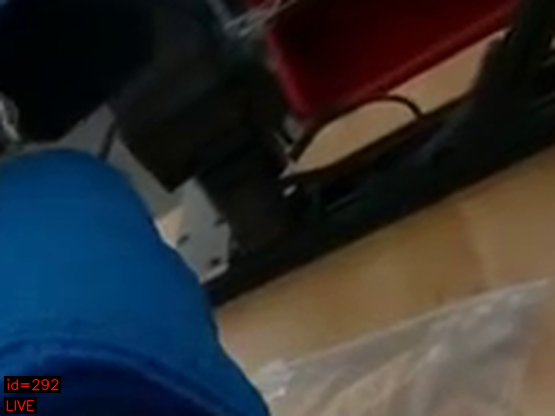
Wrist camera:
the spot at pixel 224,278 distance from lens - 59.9 centimeters
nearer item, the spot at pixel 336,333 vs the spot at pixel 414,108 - the spot at pixel 336,333
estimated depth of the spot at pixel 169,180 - 57.3 centimeters
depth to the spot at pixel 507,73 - 53.9 centimeters
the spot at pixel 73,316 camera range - 10.0 centimeters
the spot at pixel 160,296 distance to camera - 11.3 centimeters
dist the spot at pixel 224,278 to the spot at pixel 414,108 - 15.6 centimeters
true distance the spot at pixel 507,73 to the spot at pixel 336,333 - 16.6 centimeters
